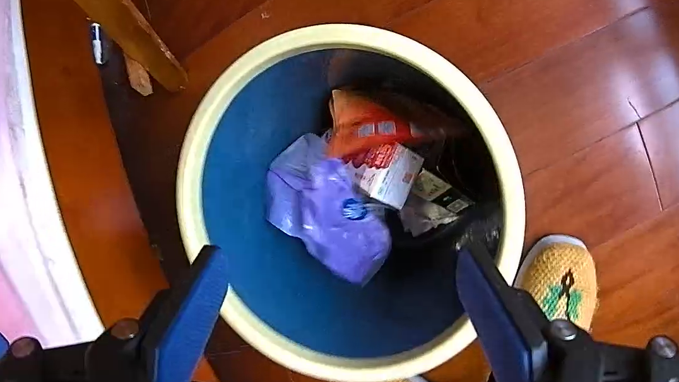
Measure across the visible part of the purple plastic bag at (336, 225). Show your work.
Real span ≈ 14.3 cm
Endpoints: (275, 159), (377, 269)
Span in pixels = √((377 − 275)² + (269 − 159)²) = 150 px
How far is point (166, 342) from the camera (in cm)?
7.1
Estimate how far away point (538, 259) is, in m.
0.392
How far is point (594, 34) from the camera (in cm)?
37.7
